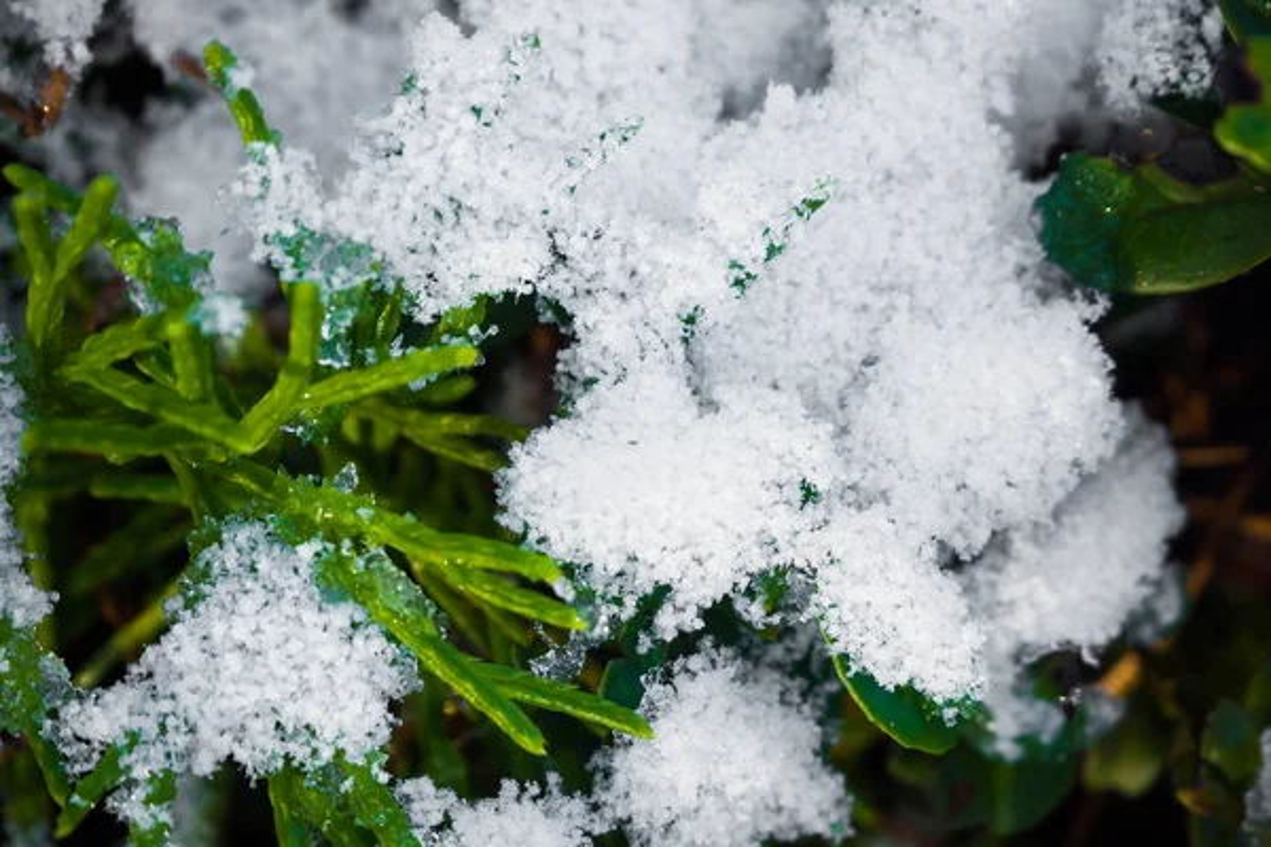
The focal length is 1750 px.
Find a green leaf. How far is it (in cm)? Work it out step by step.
Pixel: (426, 638)
Endpoints: (333, 555), (543, 752)
Size in the image = sqrt((543 - 333)^2 + (752 - 555)^2) = 288 px
Physical size ≈ 1.9 cm
Depth = focal length * physical size / size in the image = 1750 * 1.9 / 288 = 11.5 cm
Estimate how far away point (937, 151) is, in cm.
13.3
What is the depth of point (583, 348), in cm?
12.5
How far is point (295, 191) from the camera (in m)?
0.117
